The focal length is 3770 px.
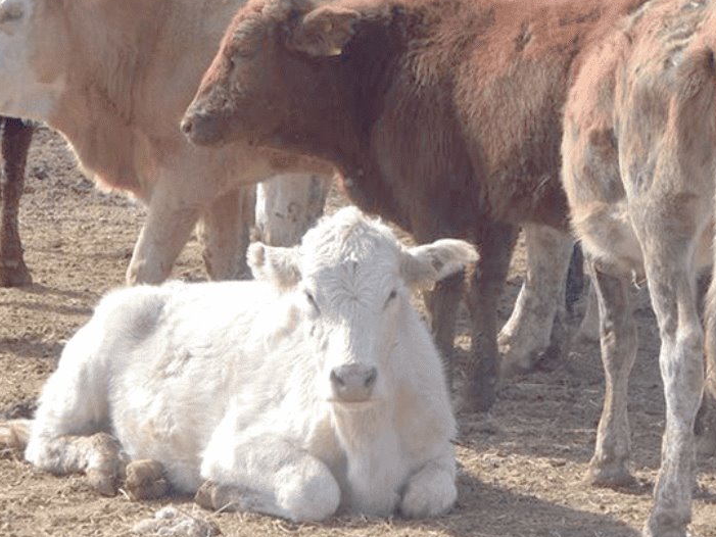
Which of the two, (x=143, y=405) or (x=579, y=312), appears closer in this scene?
(x=143, y=405)

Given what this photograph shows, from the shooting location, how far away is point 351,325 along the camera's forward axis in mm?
11415

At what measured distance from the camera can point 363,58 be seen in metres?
14.9

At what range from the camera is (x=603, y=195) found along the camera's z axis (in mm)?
12049

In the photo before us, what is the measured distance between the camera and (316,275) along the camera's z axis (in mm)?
11697

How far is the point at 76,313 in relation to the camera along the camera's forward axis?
18.1 meters

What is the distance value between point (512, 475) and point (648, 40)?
1.98m

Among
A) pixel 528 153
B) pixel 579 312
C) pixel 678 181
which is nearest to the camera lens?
pixel 678 181

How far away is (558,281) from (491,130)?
8.62 feet

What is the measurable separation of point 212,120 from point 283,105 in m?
0.31

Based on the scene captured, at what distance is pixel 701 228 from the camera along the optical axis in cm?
1134

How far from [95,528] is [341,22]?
3.72 meters

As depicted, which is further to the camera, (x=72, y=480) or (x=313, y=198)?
(x=313, y=198)

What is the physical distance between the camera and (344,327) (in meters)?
11.4

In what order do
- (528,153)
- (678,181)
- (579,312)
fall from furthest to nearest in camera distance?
(579,312), (528,153), (678,181)

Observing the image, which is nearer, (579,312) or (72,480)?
(72,480)

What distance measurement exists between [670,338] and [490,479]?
5.64 feet

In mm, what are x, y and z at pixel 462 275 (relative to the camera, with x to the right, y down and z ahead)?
(402, 26, 14513)

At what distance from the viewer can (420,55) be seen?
14.5 m

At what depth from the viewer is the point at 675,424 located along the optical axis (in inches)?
442

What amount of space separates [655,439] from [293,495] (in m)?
2.92

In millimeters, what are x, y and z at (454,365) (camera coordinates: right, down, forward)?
(402, 408, 15765)

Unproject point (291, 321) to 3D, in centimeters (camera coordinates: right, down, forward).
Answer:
(-22, 18, 1262)
